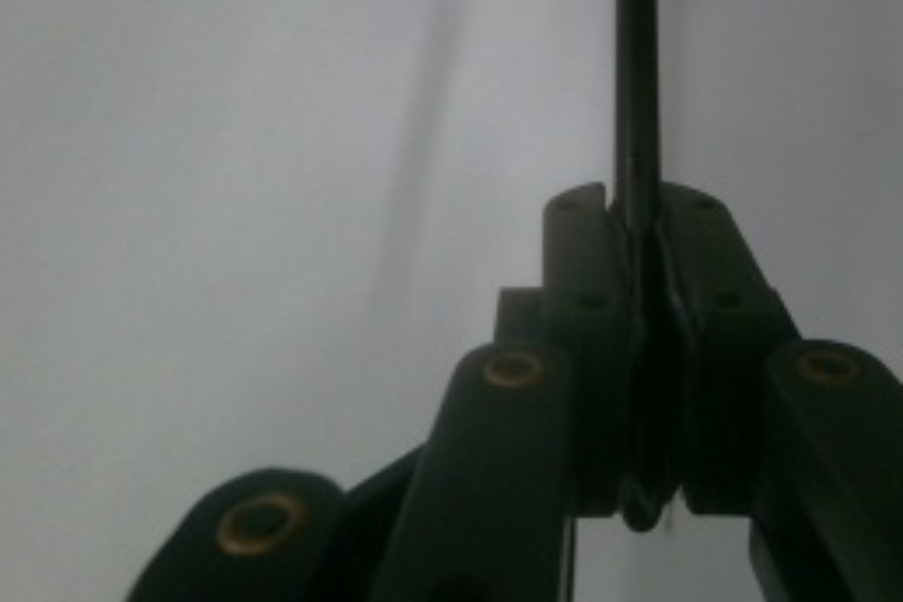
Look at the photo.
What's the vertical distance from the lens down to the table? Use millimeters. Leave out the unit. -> 151
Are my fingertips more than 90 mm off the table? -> nope
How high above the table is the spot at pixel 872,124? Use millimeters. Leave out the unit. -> 0
